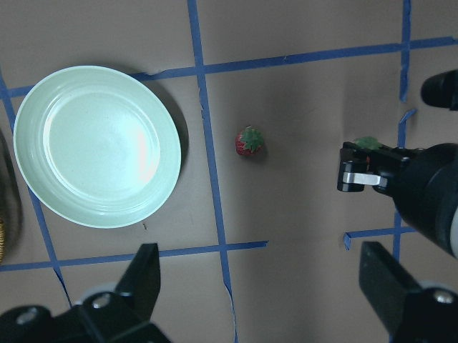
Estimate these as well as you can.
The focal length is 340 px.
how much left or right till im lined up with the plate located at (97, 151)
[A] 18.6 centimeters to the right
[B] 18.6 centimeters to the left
B
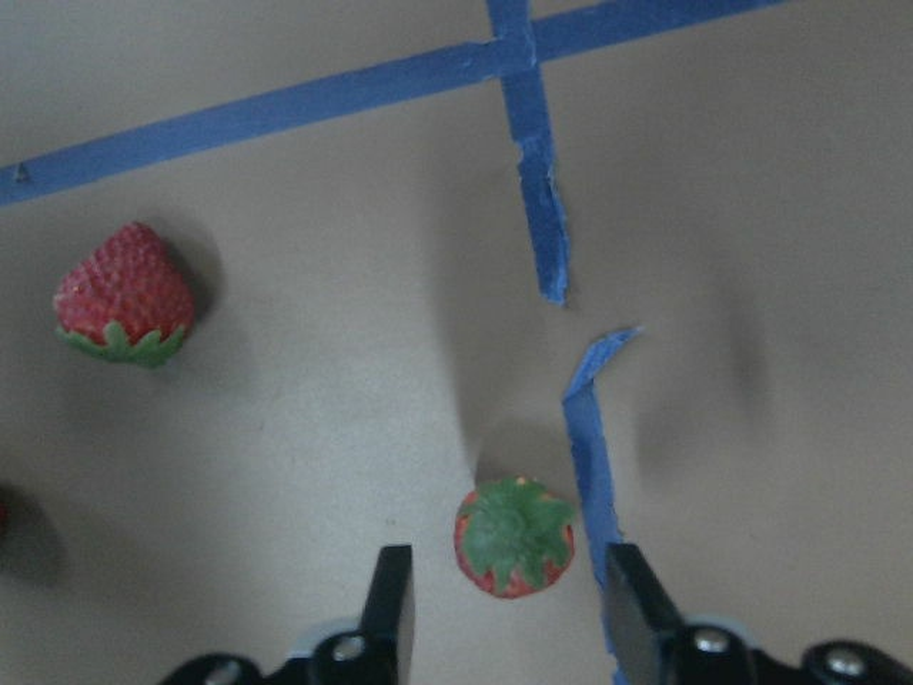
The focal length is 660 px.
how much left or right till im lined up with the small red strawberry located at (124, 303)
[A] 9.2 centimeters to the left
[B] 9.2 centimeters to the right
A
